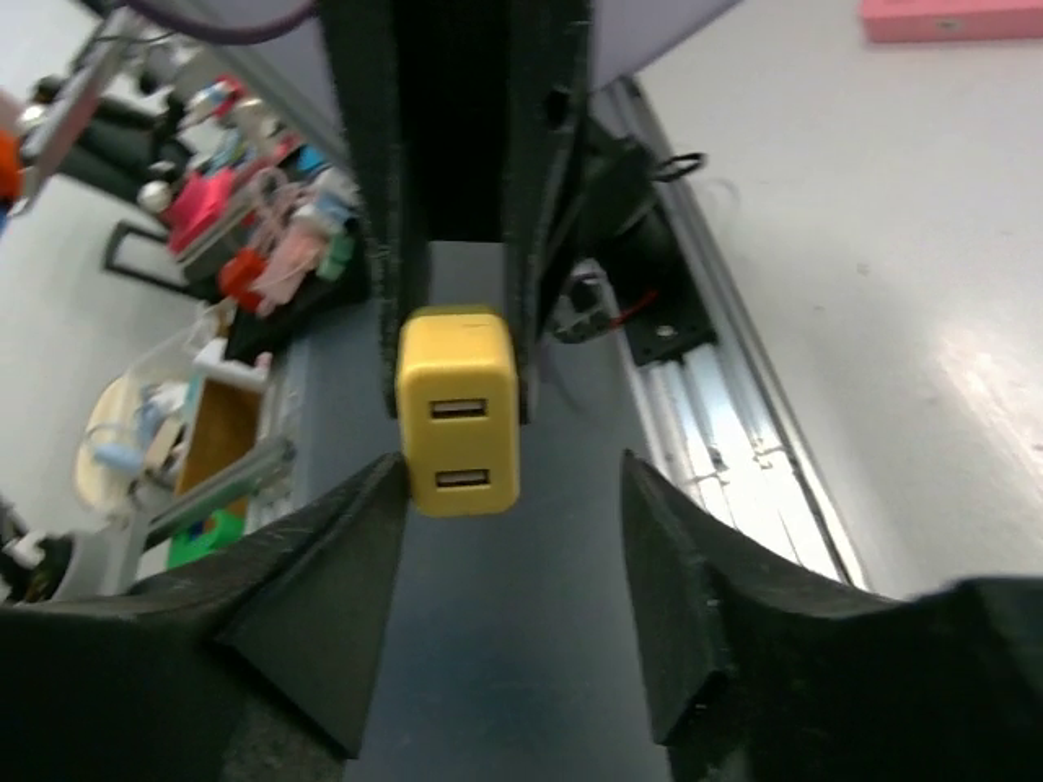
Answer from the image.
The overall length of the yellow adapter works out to 5 cm.
